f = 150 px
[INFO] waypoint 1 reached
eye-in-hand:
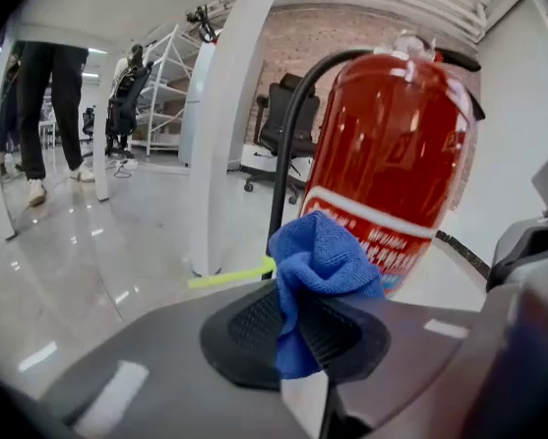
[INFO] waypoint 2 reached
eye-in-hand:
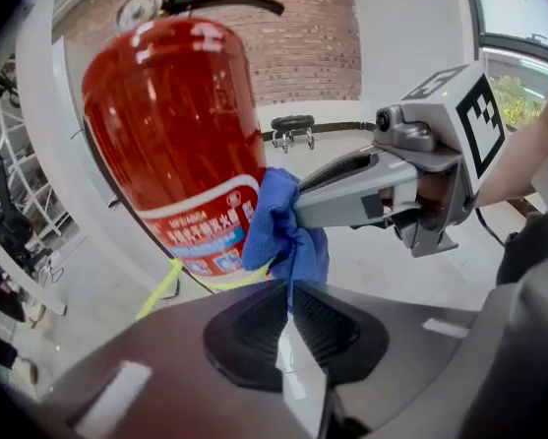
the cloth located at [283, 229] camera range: 11.2 cm.
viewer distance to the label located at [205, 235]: 10.1 cm.
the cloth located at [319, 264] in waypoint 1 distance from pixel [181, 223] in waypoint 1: 61.0 cm.
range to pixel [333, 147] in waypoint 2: 100.3 cm.
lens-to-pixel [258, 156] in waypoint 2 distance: 10.5 cm.
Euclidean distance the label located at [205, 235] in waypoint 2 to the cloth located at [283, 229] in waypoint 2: 5.7 cm.
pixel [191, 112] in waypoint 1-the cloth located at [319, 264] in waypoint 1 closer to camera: The cloth located at [319, 264] in waypoint 1.
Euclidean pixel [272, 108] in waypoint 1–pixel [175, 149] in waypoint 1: 182.4 cm.
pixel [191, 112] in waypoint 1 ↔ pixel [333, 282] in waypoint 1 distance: 181.5 cm.
